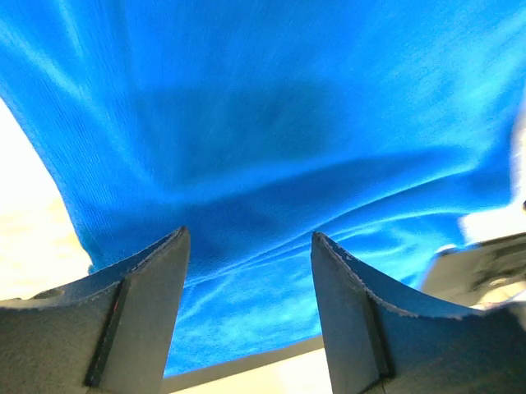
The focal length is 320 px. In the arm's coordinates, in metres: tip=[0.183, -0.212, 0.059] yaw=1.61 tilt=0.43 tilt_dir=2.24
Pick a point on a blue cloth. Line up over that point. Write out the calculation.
Blue cloth: pixel (258, 123)
Going straight down, the gripper lands at: (221, 178)
Error right in the image ≈ 0.021 m
Error up in the image ≈ 0.032 m
Image right, in the arm's axes = (cos(yaw), sin(yaw)) = (cos(1.61), sin(1.61)) = (-0.039, 0.999)
Image up, in the arm's axes = (-sin(yaw), cos(yaw)) = (-0.999, -0.039)
Move = error right × image right + error up × image up = 0.021 × (-0.039, 0.999) + 0.032 × (-0.999, -0.039) = (-0.033, 0.020) m
Goal = tip + move = (0.183, -0.212) + (-0.033, 0.020) = (0.150, -0.192) m
Distance to move = √((-0.033)² + 0.020²) = 0.039 m
Lined up already (within 0.02 m)? 0.039 ≥ 0.02, so no
